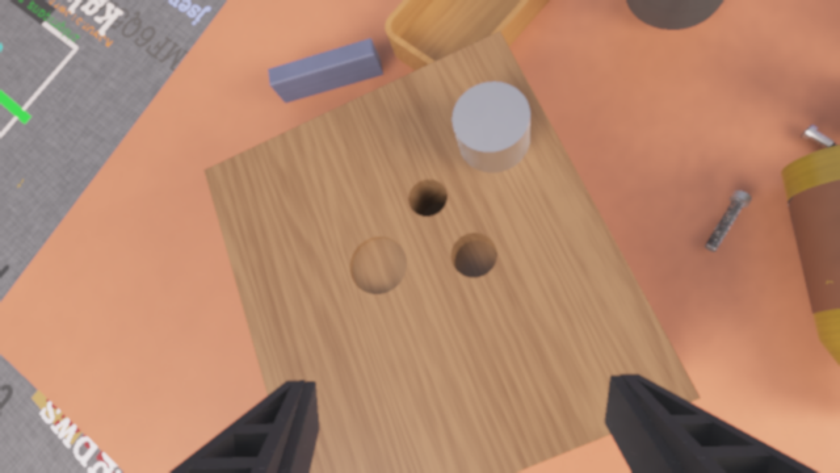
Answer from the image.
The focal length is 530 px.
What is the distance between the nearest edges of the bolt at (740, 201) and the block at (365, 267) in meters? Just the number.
0.053

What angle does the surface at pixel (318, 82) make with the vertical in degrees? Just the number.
0

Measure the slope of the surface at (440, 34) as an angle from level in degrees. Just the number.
0

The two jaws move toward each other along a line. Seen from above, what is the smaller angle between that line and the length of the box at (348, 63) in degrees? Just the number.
10

